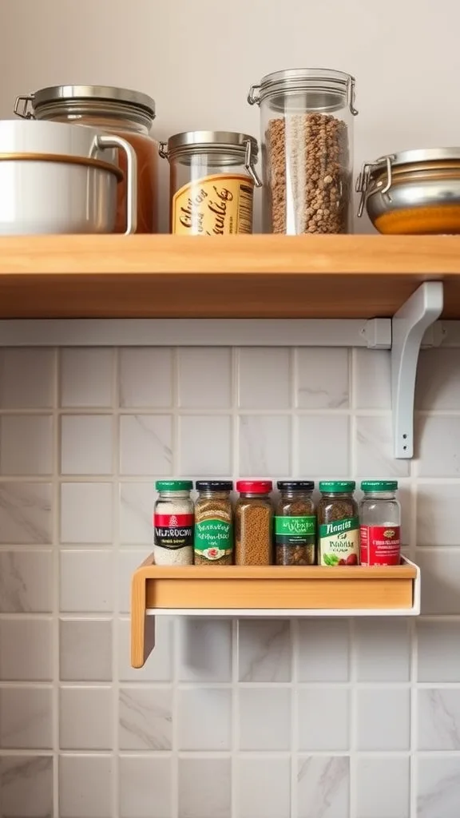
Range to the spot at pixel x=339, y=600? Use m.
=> The spot at pixel x=339, y=600 sits about 1.586m away.
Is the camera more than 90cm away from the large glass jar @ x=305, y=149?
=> yes
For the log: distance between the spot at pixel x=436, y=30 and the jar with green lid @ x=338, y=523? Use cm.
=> Around 69.9cm, point to point.
